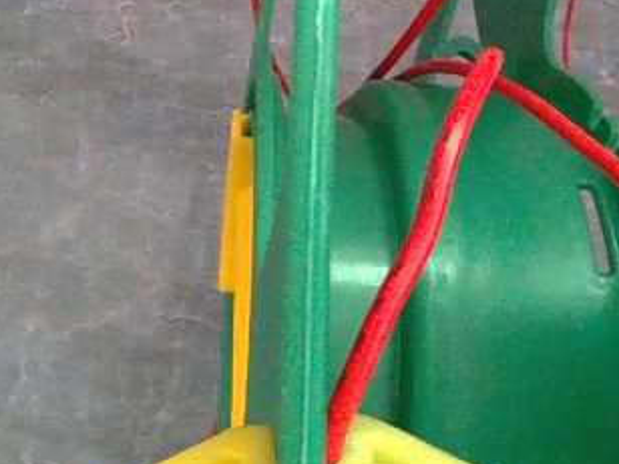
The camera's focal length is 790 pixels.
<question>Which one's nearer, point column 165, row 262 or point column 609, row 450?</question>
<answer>point column 609, row 450</answer>
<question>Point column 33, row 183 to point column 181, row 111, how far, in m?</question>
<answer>around 0.076 meters</answer>
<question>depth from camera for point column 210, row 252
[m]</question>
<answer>around 0.366 meters</answer>
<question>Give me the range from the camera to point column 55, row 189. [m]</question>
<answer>around 0.357 meters</answer>
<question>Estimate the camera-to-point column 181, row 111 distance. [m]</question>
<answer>around 0.374 meters</answer>
